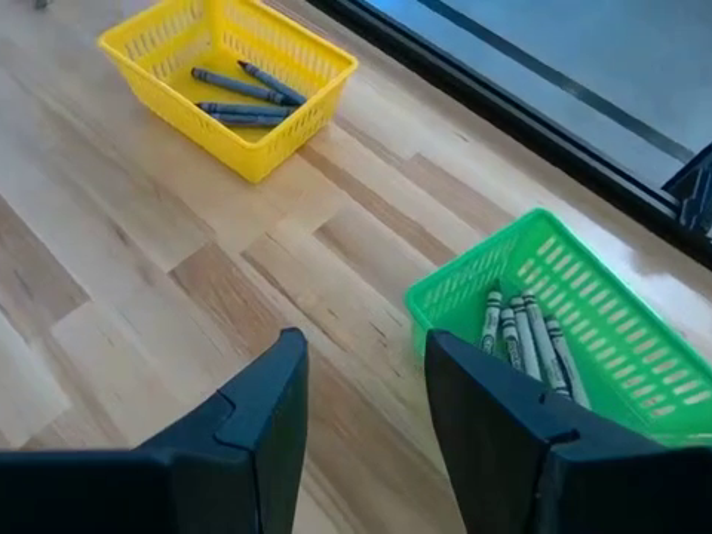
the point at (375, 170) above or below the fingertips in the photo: above
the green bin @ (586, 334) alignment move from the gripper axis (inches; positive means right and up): 5.9, -3.4
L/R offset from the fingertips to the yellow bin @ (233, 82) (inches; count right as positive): -3.5
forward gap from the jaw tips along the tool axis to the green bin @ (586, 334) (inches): 6.6
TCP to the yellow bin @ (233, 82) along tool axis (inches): 12.7
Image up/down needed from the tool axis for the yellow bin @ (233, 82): up
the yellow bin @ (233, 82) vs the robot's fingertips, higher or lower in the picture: higher
